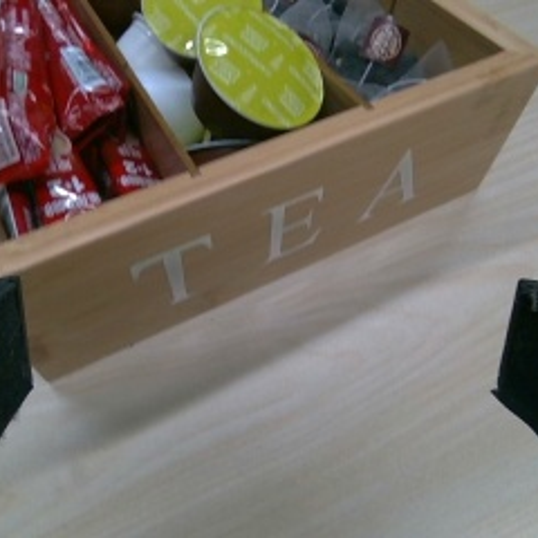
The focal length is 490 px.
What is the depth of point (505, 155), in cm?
26.1
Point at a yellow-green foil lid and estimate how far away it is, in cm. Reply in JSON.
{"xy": [256, 61], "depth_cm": 17.9}
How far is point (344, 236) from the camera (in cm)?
22.1
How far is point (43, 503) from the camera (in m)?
0.17
